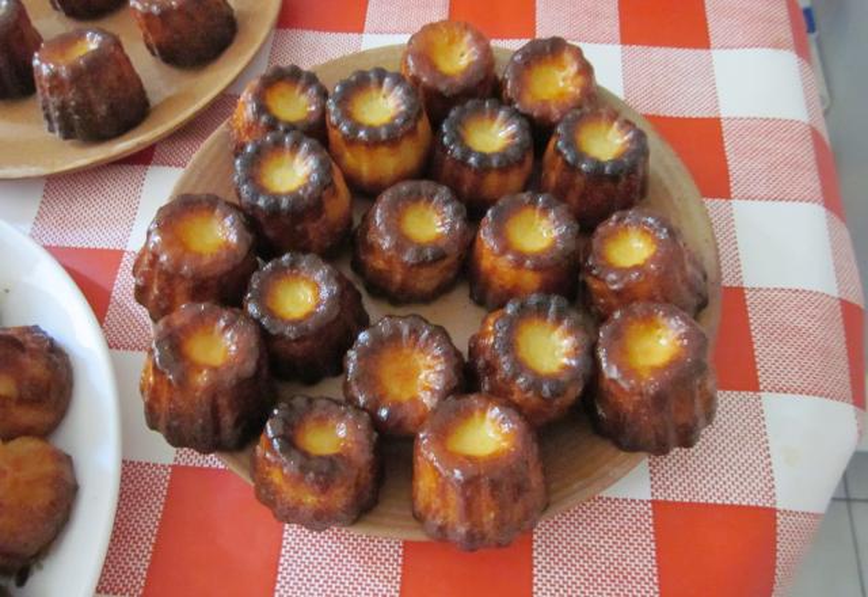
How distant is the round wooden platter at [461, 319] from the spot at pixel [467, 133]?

A string stretched from the spot at pixel [467, 133] to the round wooden platter at [461, 319] would measure 9.2 centimeters.

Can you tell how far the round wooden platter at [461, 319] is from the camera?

In this image, the depth of the round wooden platter at [461, 319] is roughly 61.6 centimeters.

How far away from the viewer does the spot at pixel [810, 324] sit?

The camera sees the spot at pixel [810, 324] at a depth of 63.4 centimeters.

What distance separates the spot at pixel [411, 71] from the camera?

The scene depth at the spot at pixel [411, 71] is 64.7 centimeters.

